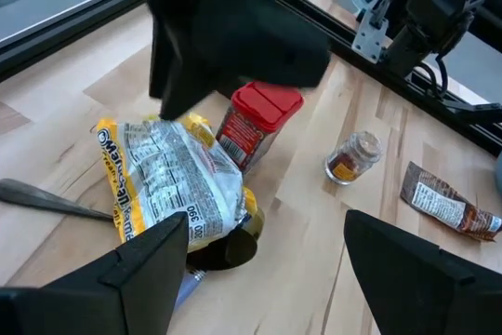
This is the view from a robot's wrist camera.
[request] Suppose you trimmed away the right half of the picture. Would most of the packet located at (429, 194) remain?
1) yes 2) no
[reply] 2)
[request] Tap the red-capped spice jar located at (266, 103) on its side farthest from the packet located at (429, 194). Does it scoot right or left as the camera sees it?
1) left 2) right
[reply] 2)
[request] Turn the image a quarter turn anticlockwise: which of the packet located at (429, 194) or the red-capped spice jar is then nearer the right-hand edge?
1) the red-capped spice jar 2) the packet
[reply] 2)
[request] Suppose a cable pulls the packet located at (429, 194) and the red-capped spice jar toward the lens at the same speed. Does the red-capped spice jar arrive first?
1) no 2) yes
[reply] 2)
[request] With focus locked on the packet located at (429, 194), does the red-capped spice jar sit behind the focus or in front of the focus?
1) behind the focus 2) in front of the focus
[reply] 2)
